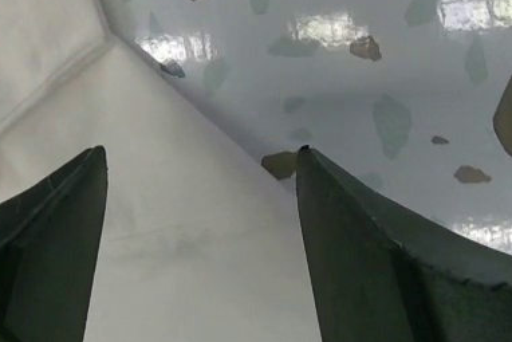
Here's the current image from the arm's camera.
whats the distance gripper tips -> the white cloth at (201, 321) ~10 centimeters
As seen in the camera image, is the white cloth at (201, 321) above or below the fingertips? below
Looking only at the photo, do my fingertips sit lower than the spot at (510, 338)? no
